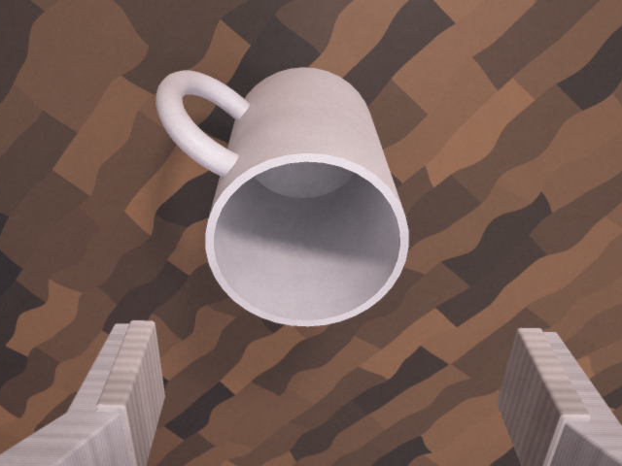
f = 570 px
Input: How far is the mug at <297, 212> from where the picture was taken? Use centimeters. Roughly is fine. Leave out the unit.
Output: 30
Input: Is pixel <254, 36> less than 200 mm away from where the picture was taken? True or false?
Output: false
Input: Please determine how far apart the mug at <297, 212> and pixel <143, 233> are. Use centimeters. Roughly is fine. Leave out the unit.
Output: 9
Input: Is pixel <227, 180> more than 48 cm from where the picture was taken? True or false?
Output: false
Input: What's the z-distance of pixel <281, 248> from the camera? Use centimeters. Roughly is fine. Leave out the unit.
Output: 26
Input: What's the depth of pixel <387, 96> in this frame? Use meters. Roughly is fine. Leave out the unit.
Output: 0.29
